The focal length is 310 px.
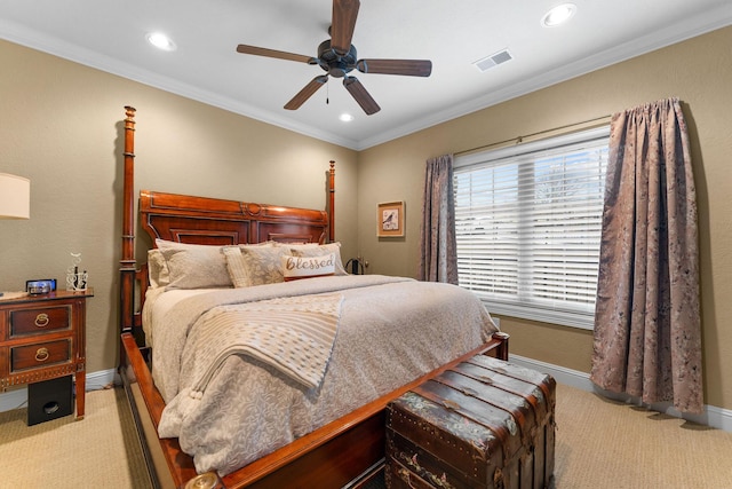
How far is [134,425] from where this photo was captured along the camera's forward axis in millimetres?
2045

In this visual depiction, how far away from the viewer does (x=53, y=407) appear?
210cm

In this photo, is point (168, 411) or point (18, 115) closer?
point (168, 411)

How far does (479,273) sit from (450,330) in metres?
1.55

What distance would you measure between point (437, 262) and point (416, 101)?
1777 millimetres

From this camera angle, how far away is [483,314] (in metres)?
2.34

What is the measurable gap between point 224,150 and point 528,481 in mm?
3613

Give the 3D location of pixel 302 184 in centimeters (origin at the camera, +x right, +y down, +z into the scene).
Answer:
(-82, -77, 396)

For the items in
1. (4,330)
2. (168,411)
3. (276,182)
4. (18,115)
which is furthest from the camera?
(276,182)

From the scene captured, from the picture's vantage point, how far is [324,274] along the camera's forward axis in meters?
2.74

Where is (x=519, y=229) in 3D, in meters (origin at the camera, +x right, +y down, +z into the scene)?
(1.52, -0.15, 3.02)

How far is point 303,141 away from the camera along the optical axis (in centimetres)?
397

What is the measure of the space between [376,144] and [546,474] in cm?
388

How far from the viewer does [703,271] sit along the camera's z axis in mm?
2088

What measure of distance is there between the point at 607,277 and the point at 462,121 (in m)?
2.08

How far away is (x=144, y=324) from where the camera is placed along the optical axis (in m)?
2.41

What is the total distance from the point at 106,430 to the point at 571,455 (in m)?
2.88

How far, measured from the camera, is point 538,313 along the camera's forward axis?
2.88 meters

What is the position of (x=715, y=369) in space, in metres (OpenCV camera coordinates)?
(2.33, 0.83, 2.04)

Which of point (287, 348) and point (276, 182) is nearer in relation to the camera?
point (287, 348)

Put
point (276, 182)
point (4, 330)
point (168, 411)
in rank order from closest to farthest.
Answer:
1. point (168, 411)
2. point (4, 330)
3. point (276, 182)

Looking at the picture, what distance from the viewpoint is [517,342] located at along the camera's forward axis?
9.88 ft

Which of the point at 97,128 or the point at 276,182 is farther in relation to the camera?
the point at 276,182
